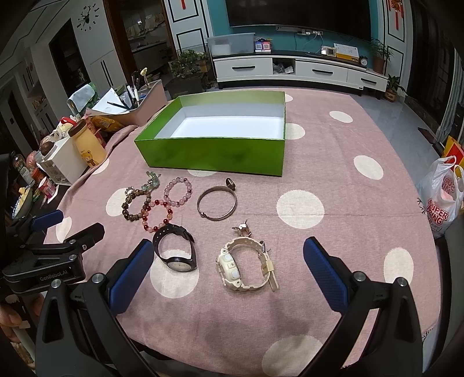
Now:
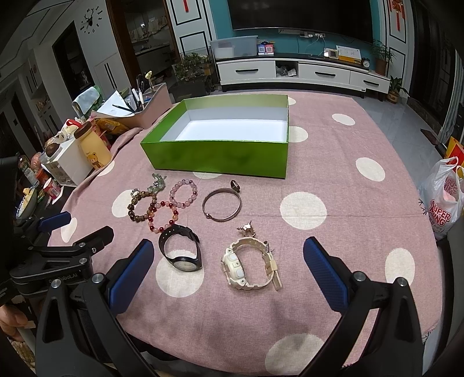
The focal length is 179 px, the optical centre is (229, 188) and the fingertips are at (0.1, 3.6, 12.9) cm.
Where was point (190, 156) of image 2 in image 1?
[185, 153]
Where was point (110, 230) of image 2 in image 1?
[100, 227]
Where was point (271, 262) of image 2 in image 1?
[267, 262]
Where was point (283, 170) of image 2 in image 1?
[279, 168]
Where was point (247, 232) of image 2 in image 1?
[243, 231]
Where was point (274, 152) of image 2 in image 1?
[271, 149]
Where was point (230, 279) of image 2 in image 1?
[225, 280]
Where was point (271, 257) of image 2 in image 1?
[267, 257]
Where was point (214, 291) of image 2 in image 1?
[209, 293]
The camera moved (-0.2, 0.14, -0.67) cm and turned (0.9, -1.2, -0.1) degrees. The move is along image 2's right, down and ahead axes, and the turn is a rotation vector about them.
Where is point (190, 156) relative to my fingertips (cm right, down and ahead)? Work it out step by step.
In image 1: (185, 153)
Lens distortion: small
Without the rotation = (185, 153) rotated by (-0.9, 1.2, 0.1) degrees = (189, 156)
Disparity in x = 189 - 190 = -1 px, too small to triangulate
Depth ~ 30.8 cm
Right of the camera = (x - centre x) * depth / focal length = (190 - 229) * 30.8 / 179 = -6.7 cm
Down from the camera = (y - centre y) * depth / focal length = (156 - 188) * 30.8 / 179 = -5.5 cm
From the fingertips = (right, down, depth) - fingertips = (-6.7, -5.5, 30.8) - (0.1, 3.6, 12.9) = (-6.8, -9.1, 17.9) cm
Between the fingers? no
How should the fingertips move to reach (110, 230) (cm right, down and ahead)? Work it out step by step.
In image 1: (100, 227)
Lens distortion: too large to triangulate
Depth ~ 15.2 cm
Right of the camera ~ -12.4 cm
Down from the camera ~ 4.5 cm
From the fingertips = (right, down, depth) - fingertips = (-12.4, 4.5, 15.2) - (0.1, 3.6, 12.9) = (-12.5, 0.9, 2.3) cm
Between the fingers? no
